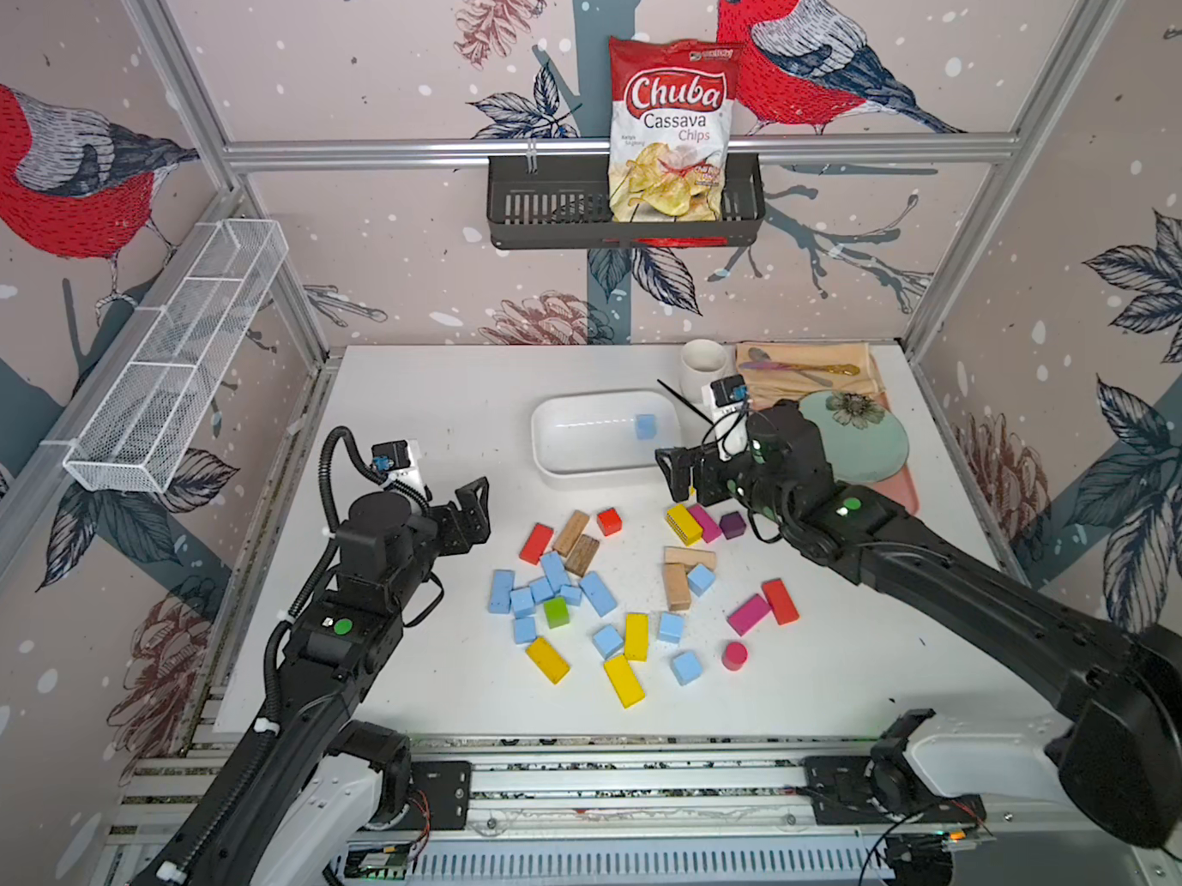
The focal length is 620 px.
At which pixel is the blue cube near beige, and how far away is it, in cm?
(699, 580), 89.7 cm
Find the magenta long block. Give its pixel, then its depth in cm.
(744, 618), 88.1 cm
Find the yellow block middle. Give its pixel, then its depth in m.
(639, 628), 0.871 m
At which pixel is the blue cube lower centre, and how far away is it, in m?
(607, 639), 0.852 m
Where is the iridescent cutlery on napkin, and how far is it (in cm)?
(760, 360), 119.0 cm
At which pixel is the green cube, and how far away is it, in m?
(558, 612), 0.877 m
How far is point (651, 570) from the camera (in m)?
0.931
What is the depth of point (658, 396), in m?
1.072
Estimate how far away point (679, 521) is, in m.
0.962
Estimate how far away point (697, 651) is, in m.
0.856
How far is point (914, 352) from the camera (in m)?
1.251
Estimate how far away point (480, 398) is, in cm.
114.4
